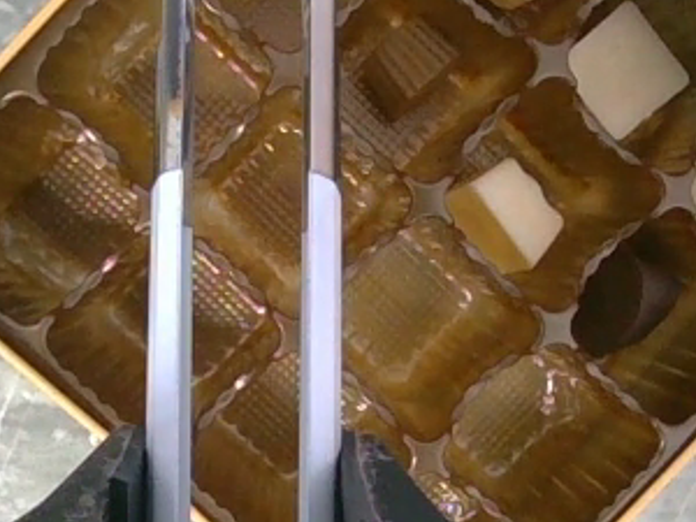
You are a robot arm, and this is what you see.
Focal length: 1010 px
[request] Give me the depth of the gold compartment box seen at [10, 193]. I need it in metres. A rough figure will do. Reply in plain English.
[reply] Looking through the camera, the gold compartment box seen at [10, 193] is about 0.26 metres away.
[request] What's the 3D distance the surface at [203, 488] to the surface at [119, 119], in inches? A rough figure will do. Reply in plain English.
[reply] From the surface at [203, 488] to the surface at [119, 119] it is 4 inches.
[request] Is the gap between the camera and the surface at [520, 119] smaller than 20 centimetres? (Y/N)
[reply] N
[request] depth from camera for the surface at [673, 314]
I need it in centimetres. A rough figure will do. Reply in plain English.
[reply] From the lens, the surface at [673, 314] is about 27 centimetres away.
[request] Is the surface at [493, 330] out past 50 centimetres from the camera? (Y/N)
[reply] N
